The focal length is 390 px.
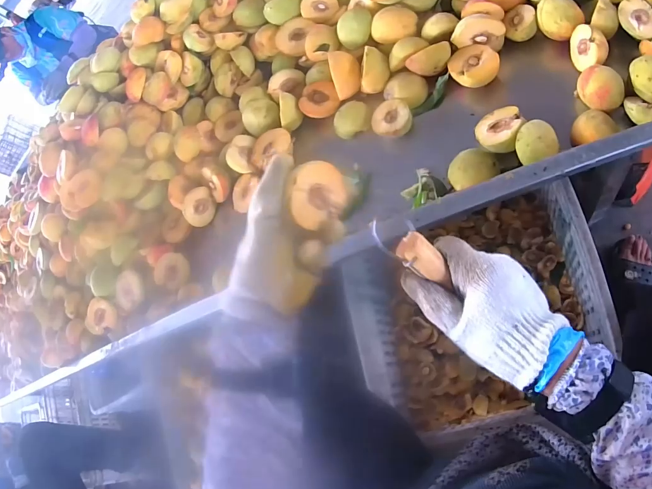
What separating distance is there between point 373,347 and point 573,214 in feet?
1.114

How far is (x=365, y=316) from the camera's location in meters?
0.547

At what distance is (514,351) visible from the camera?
0.236m

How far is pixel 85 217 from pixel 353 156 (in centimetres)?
47.3

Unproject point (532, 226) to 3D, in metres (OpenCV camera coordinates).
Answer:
(0.372, -0.039, 0.634)

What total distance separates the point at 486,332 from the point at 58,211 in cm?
74.8

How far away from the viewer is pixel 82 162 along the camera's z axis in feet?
1.829

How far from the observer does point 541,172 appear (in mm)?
314

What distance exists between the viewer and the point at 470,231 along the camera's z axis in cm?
64.3

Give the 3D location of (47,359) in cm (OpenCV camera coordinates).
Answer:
(-60.7, 22.2, 64.9)

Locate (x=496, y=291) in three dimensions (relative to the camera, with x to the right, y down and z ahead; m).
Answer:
(0.117, 0.031, 0.247)

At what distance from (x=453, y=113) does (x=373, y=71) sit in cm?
11.2

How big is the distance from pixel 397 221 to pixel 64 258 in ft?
2.008

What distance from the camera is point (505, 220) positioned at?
64.3 centimetres

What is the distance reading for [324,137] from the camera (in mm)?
522

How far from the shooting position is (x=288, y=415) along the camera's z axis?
0.998ft

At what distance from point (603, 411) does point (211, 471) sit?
313 mm

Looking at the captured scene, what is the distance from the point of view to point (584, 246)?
1.395 ft
